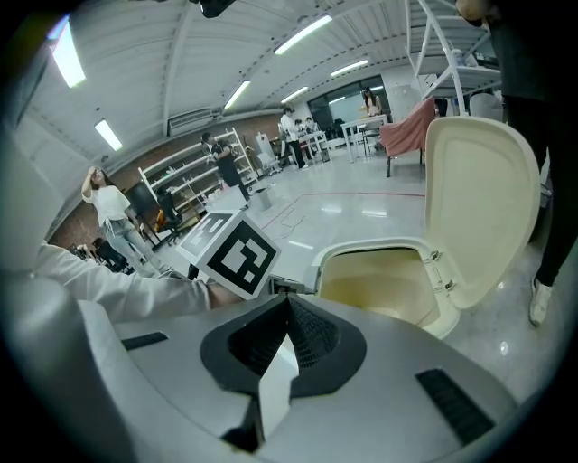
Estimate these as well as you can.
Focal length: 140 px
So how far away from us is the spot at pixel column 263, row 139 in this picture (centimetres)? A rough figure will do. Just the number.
433

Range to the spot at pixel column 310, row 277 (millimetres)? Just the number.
262

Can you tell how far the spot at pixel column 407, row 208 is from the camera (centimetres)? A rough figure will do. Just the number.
83

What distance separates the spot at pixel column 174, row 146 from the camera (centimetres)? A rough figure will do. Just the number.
283

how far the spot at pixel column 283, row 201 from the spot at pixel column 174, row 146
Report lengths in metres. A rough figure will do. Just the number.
3.87

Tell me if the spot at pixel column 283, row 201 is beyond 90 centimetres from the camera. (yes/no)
yes

